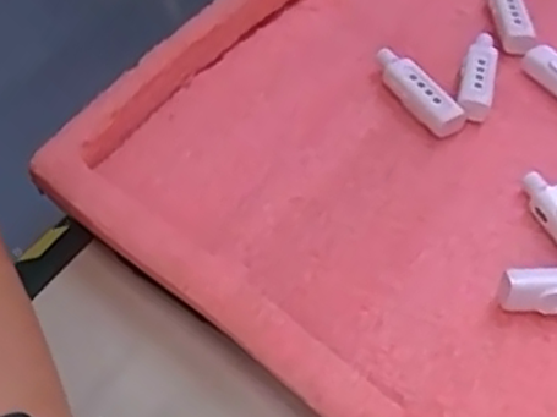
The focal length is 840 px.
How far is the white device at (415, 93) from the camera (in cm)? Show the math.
Edge pixels: (378, 51), (462, 129)
Physical span ≈ 5.5 cm
Apparent span = √((462 - 378)² + (129 - 51)²) = 115 px
Distance from the camera = focal length · physical span / apparent span = 840 · 5.5 / 115 = 40.2 cm
